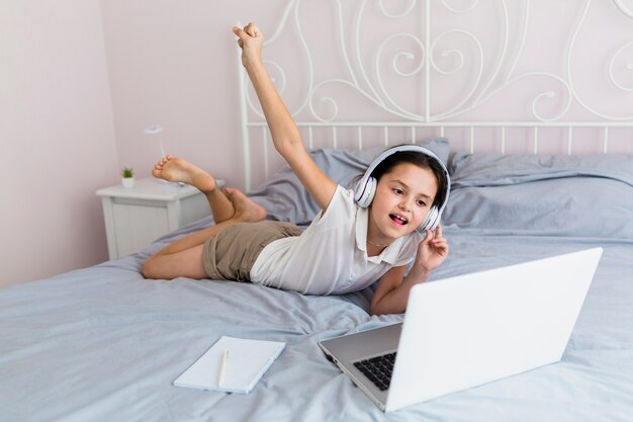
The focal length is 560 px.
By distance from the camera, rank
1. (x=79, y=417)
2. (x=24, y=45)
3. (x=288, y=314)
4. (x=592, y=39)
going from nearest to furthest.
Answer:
1. (x=79, y=417)
2. (x=288, y=314)
3. (x=592, y=39)
4. (x=24, y=45)

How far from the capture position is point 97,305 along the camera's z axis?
137 cm

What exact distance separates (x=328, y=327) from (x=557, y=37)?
61.0 inches

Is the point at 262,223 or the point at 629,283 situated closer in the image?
the point at 629,283

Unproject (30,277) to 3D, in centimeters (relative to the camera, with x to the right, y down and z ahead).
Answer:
(-134, 31, 263)

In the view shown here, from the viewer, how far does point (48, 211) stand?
2.70m

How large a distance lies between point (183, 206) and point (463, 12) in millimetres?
1450

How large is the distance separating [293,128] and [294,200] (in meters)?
0.93

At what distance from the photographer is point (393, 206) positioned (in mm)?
1312

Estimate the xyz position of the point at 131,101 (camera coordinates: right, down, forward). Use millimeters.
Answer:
(-988, -585, 3006)

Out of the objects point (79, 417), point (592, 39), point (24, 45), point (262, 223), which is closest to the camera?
point (79, 417)

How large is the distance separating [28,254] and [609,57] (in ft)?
8.53

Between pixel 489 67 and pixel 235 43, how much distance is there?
46.7 inches

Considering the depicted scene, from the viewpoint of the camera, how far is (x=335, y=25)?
246cm

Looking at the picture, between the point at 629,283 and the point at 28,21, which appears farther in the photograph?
the point at 28,21

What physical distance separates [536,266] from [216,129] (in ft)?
7.32

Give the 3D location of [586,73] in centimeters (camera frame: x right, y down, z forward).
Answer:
(102, -52, 212)

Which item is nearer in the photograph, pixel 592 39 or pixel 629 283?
pixel 629 283

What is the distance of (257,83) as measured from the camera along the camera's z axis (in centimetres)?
122

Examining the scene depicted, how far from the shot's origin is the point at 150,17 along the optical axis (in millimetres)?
2855

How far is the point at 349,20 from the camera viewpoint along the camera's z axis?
2428 millimetres

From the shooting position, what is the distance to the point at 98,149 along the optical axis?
2986mm

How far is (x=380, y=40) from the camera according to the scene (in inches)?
94.0
